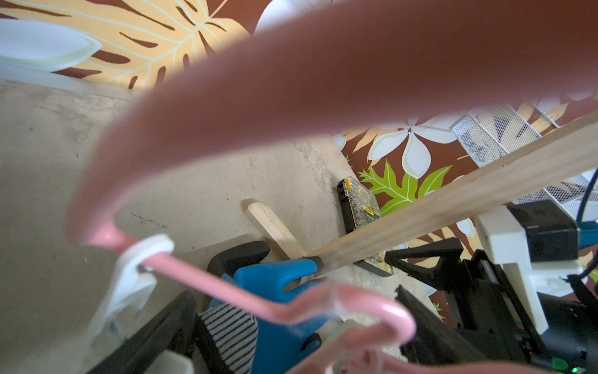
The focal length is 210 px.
Looking at this photo, is point (x=212, y=169) or point (x=545, y=273) farther from where the picture was taken?
Answer:
point (x=212, y=169)
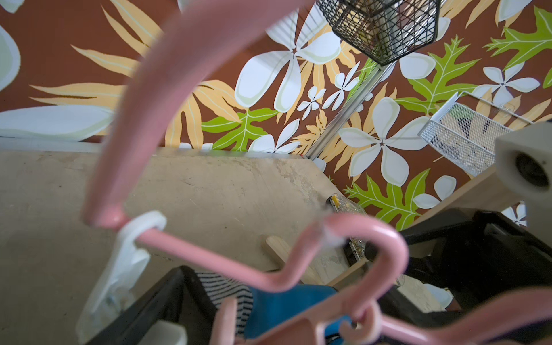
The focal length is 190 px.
Looking at this photo, is point (x=70, y=146) or point (x=81, y=35) farther from where the picture was taken?
Answer:
point (x=70, y=146)
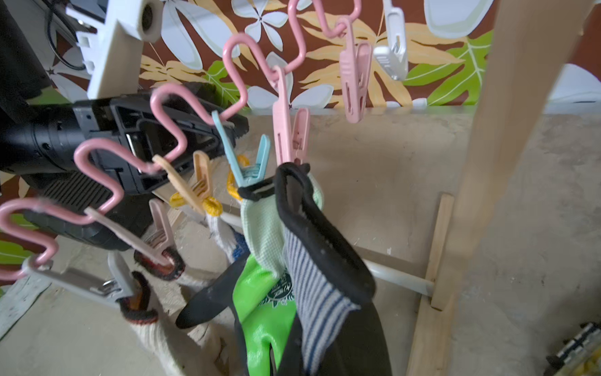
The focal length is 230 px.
Looking at this photo, is point (x=403, y=360) or point (x=514, y=47) farther from where the picture was taken?
Answer:
point (x=403, y=360)
